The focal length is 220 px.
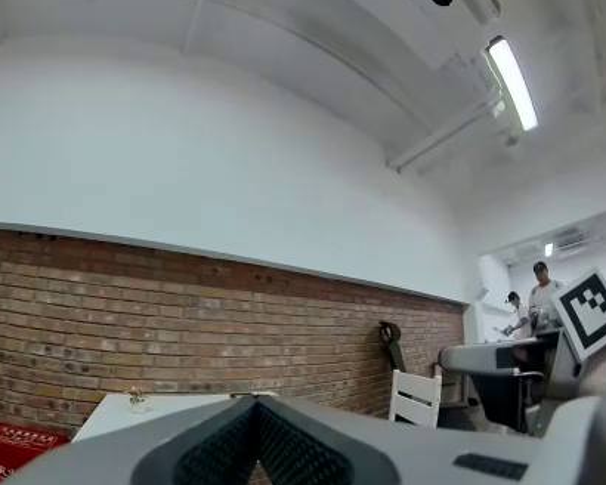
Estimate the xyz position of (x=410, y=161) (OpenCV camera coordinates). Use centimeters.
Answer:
(115.2, -86.7, 235.7)

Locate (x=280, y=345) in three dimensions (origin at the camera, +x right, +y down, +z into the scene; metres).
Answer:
(-0.110, 0.558, 1.127)

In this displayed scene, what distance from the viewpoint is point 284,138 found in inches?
62.02

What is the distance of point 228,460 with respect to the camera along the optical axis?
0.061 m

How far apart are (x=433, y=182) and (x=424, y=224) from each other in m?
1.094

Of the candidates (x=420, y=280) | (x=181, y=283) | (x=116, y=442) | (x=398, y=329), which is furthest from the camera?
(x=420, y=280)

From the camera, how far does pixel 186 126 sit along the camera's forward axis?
1132 millimetres

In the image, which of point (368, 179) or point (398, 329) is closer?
point (398, 329)

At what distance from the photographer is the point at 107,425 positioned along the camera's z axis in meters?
0.331

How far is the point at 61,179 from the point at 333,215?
1.559 m

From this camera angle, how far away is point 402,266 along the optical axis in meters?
1.888

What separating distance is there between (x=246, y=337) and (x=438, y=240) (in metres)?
2.541

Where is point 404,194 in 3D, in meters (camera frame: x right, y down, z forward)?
(1.094, -0.528, 2.421)

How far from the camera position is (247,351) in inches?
39.69

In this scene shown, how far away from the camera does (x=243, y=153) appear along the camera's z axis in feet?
4.241

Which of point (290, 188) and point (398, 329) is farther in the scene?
point (398, 329)

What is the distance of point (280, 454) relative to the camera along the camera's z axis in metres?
0.069

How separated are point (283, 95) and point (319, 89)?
0.408 m

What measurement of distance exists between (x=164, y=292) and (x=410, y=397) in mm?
1374

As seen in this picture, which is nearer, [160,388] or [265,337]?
[160,388]

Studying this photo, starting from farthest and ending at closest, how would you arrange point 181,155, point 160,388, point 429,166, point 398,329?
point 429,166 > point 398,329 > point 181,155 > point 160,388

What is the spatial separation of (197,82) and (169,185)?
0.951 meters

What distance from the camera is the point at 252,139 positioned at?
1.381 m
